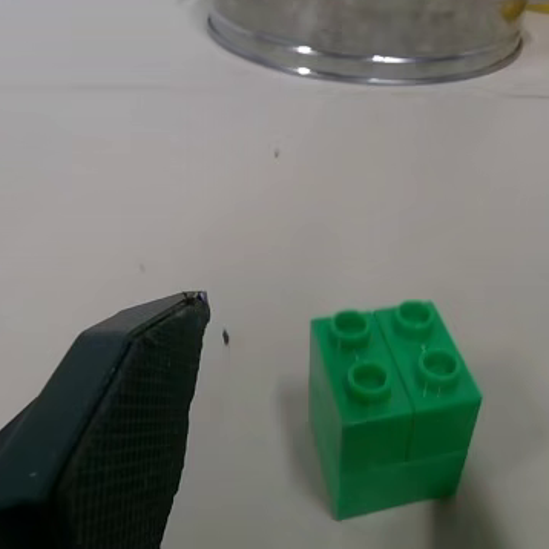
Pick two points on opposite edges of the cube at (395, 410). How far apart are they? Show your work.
Real span ≈ 4.4 cm
Opposite edges: (374, 312), (416, 500)
Apparent span = √((416 - 374)² + (500 - 312)²) = 193 px
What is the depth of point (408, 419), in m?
0.119
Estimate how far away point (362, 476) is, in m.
0.127
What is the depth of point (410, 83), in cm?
34.2
